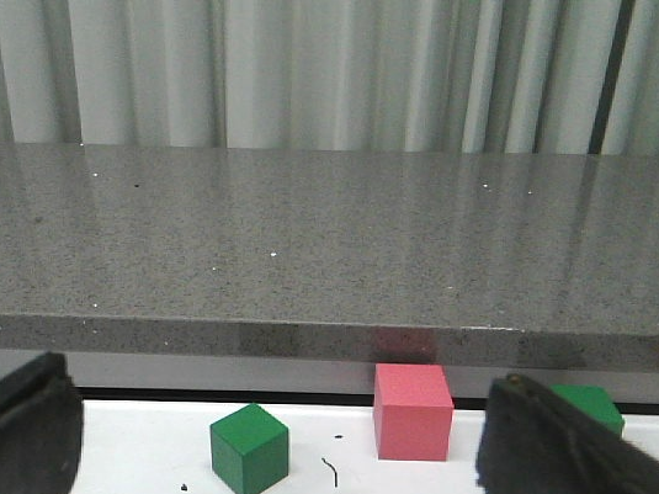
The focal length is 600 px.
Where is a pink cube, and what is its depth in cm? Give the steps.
Location: (413, 403)
Edges: (411, 458), (414, 365)
Apparent size = √((414 - 411)² + (458 - 365)²) = 93 px
Real size ≈ 8.1 cm
Distance from the camera = focal length · real size / apparent size = 600 · 8.1 / 93 = 52.3 cm
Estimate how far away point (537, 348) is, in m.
0.561
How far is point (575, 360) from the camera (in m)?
0.566
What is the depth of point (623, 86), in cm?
107.7
